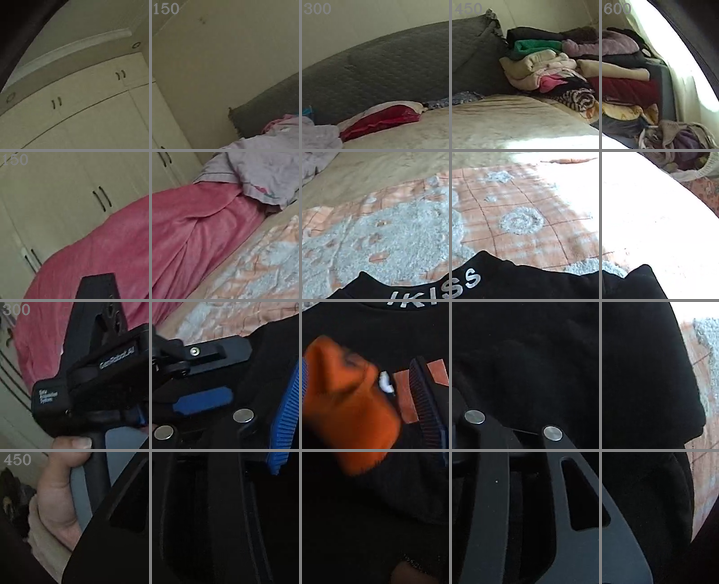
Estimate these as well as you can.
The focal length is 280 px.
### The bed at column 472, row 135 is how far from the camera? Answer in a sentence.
The camera sees the bed at column 472, row 135 at a depth of 0.650 metres.

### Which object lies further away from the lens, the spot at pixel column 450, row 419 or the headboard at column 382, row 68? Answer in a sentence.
Between the spot at pixel column 450, row 419 and the headboard at column 382, row 68, the more distant from the lens is the headboard at column 382, row 68.

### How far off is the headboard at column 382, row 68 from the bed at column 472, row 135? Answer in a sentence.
The distance from the bed at column 472, row 135 to the headboard at column 382, row 68 is 1.248 metres.

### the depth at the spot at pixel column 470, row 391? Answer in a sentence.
The camera sees the spot at pixel column 470, row 391 at a depth of 0.171 metres.

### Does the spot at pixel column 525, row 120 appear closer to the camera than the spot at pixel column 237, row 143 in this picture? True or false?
true

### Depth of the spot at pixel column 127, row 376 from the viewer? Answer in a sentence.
Along the camera's viewing axis, the spot at pixel column 127, row 376 is 0.103 metres out.

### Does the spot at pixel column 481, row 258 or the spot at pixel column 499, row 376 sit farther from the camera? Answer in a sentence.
Ranking the spot at pixel column 481, row 258 and the spot at pixel column 499, row 376 by depth, the farther comes out as the spot at pixel column 481, row 258.

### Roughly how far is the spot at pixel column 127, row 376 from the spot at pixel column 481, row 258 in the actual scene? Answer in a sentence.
The real-world distance between the spot at pixel column 127, row 376 and the spot at pixel column 481, row 258 is approximately 0.291 metres.

